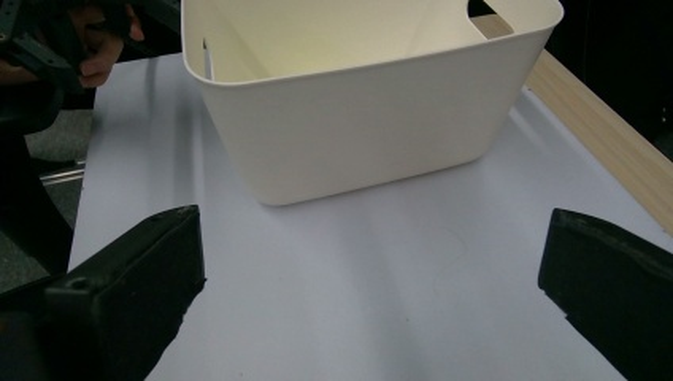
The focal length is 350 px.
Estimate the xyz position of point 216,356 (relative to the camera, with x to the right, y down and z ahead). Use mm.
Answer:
(-87, 121, 250)

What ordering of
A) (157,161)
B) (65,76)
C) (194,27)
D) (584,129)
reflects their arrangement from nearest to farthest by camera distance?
1. (65,76)
2. (194,27)
3. (157,161)
4. (584,129)

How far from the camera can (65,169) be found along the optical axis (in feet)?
3.946

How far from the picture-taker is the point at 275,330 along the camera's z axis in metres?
0.259

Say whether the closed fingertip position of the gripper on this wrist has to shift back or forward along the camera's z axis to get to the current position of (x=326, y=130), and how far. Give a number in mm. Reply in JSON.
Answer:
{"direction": "forward", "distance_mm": 132}

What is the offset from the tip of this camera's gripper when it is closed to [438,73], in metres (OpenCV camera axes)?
(0.059, -0.083, 0.113)

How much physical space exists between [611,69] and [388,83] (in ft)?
4.000

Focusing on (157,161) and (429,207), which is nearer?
(429,207)

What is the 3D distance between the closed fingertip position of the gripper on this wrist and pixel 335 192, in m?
0.206

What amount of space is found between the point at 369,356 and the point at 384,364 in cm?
1.2

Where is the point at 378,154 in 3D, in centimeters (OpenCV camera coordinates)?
(3.5, -2.9, 28.5)

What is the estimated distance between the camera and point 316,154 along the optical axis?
0.870 ft

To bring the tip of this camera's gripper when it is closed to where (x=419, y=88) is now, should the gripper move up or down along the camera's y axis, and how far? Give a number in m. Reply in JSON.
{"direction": "up", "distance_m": 0.075}

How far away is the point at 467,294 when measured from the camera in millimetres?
271

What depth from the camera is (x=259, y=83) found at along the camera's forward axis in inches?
7.76

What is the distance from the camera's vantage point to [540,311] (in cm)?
26.2

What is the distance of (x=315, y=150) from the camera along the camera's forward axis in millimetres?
260

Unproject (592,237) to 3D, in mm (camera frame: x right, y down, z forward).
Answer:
(54, 10, 72)

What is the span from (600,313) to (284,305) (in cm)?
22.9

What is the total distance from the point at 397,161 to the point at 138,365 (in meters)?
0.260

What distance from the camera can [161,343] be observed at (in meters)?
0.069

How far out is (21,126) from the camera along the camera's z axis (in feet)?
1.023

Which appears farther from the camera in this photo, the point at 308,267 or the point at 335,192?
the point at 335,192

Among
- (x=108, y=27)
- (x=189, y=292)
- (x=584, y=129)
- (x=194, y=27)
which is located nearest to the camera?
(x=189, y=292)

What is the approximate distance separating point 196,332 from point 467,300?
0.688 feet

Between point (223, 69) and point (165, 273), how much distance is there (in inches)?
11.86

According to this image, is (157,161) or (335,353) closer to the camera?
(335,353)
